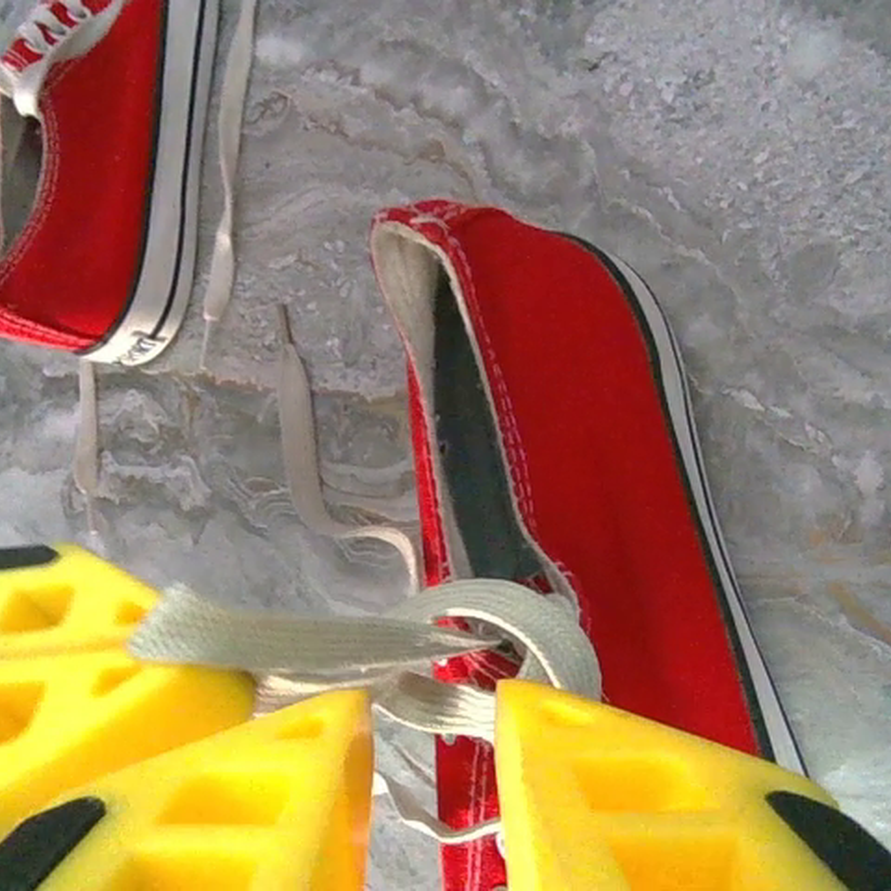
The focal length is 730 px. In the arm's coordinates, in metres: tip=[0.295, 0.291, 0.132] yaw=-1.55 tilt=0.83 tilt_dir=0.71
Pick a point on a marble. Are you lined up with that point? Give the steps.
Marble: at (797, 162)
Where the gripper would land if lowered vertically: (636, 656)
Gap right in the picture ≈ 0.037 m
Gap up in the picture ≈ 0.117 m
Picture right, in the arm's axes = (cos(yaw), sin(yaw)) = (cos(-1.55), sin(-1.55)) = (0.021, -1.000)
Picture up, in the arm's axes = (-sin(yaw), cos(yaw)) = (1.000, 0.021)
Move = gap right * picture right + gap up * picture up = 0.037 * (0.021, -1.000) + 0.117 * (1.000, 0.021) = (0.118, -0.035) m
Goal = tip + move = (0.295, 0.291) + (0.118, -0.035) = (0.413, 0.256) m
Length of the move = sqrt(0.118^2 + (-0.035)^2) = 0.123 m
Lined up (within 0.02 m)? 0.123 >= 0.02, so no
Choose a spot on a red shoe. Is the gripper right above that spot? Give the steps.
Red shoe: at (99, 82)
Where the gripper would land if lowered vertically: (636, 656)
Gap right in the picture ≈ -0.187 m
Gap up in the picture ≈ 0.206 m
Picture right, in the arm's axes = (cos(yaw), sin(yaw)) = (cos(-1.55), sin(-1.55)) = (0.021, -1.000)
Picture up, in the arm's axes = (-sin(yaw), cos(yaw)) = (1.000, 0.021)
Move = gap right * picture right + gap up * picture up = -0.187 * (0.021, -1.000) + 0.206 * (1.000, 0.021) = (0.202, 0.191) m
Goal = tip + move = (0.295, 0.291) + (0.202, 0.191) = (0.497, 0.482) m
Length of the move = sqrt(0.202^2 + 0.191^2) = 0.278 m
Lined up (within 0.02 m)? 0.278 >= 0.02, so no
